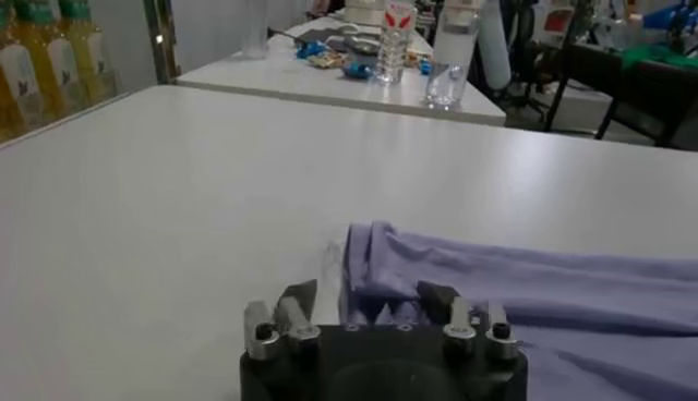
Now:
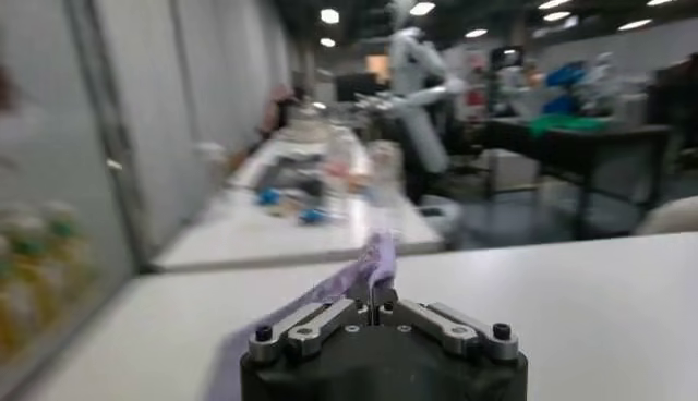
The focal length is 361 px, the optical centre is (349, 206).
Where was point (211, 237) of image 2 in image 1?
[241, 70]
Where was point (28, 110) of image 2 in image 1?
out of view
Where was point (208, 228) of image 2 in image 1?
[240, 63]
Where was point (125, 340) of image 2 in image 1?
[125, 127]
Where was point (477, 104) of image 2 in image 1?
[556, 30]
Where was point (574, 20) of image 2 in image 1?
out of view
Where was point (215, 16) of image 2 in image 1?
out of view
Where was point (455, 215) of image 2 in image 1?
hidden
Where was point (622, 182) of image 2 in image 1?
out of view
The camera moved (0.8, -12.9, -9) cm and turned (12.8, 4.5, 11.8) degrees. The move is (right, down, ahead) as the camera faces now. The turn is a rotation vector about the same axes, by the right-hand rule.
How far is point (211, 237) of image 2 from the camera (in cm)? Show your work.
In image 1: (241, 70)
Lens distortion: small
Without the rotation = (241, 70) rotated by (-12.8, -4.5, -11.8) degrees = (199, 180)
Disparity in y = 180 − 237 = -57 px
Pixels from centre = 180 − 206 = -26 px
Depth = (focal length × move down − pixels from centre × move ahead) / disparity = (361 × (-12.9) − (-26) × (-9)) / (-57) = (-4656.9 − 234) / (-57) = -4890.9 / (-57) = 85.8 cm
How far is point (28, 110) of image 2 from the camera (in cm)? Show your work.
In image 1: out of view, so can't triangulate
Depth by eye ≈ 64.1 cm
